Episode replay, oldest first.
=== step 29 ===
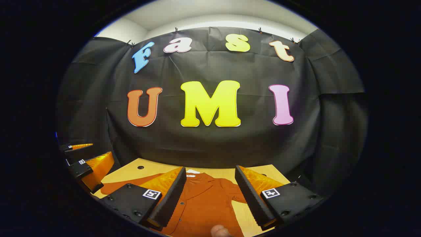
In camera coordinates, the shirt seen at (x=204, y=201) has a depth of thirteen inches.
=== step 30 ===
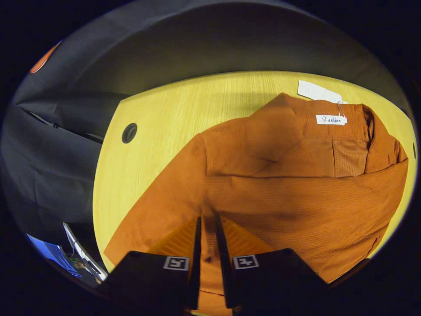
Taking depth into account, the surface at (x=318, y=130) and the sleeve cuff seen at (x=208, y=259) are nine inches apart.
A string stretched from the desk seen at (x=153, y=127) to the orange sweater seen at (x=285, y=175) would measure nine inches.
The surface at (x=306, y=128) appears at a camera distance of six inches.
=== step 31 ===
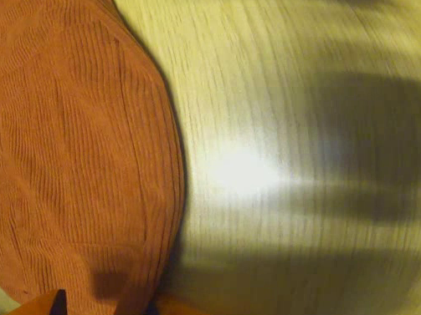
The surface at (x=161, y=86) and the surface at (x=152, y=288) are four inches apart.
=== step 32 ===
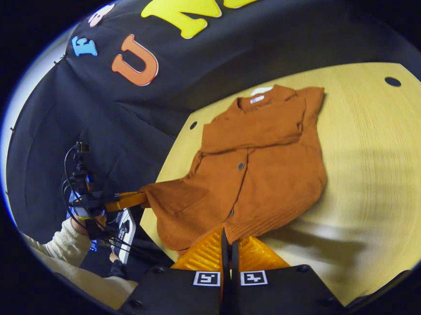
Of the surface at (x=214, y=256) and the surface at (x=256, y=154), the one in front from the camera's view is the surface at (x=214, y=256).
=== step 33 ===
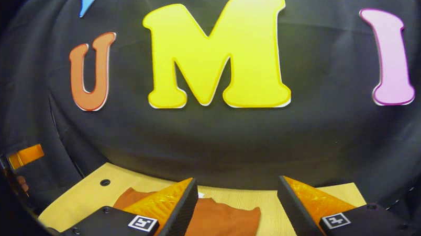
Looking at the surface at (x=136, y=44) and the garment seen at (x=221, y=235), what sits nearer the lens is the garment seen at (x=221, y=235).
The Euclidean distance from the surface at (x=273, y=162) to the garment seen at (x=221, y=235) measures ten inches.
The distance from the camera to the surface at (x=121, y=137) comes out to twenty inches.
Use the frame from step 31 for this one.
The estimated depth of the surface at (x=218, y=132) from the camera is five inches.
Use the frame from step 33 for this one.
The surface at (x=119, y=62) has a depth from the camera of eighteen inches.
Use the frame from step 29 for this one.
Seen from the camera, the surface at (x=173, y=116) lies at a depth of twenty-six inches.
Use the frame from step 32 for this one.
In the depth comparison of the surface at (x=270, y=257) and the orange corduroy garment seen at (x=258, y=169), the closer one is the surface at (x=270, y=257).
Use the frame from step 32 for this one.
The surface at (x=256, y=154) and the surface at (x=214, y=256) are twelve inches apart.
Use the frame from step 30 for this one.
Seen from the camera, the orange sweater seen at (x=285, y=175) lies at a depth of six inches.
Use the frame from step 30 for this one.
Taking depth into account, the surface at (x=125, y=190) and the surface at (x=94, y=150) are sixteen inches apart.
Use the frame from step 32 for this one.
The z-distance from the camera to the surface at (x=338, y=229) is six inches.
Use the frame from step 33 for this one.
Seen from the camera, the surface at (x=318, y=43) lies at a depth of eleven inches.
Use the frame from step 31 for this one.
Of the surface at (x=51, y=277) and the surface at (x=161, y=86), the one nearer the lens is the surface at (x=161, y=86).
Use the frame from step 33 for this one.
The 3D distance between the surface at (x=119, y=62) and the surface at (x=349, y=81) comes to twenty-six inches.
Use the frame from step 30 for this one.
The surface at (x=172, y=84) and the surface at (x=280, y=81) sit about nine inches from each other.
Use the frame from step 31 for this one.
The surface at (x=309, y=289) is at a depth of four inches.
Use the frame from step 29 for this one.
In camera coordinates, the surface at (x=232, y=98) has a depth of twenty-four inches.
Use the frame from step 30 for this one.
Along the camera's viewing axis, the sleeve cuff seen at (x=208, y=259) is five inches out.
